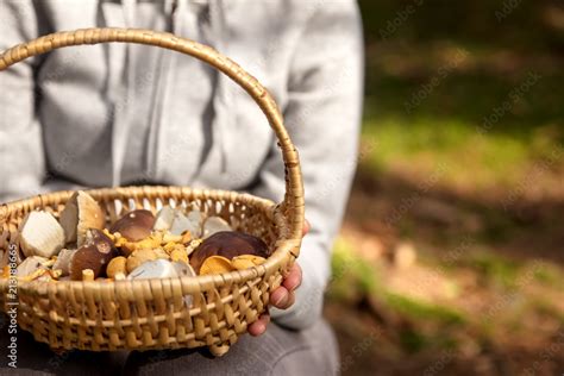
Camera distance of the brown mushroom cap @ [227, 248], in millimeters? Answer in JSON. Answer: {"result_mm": 1373}
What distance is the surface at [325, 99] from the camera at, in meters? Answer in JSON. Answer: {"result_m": 1.644}
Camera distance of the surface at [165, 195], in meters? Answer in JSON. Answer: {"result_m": 1.546}
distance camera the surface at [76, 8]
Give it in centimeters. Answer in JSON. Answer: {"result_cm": 159.4}
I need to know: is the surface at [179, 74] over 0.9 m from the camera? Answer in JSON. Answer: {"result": true}
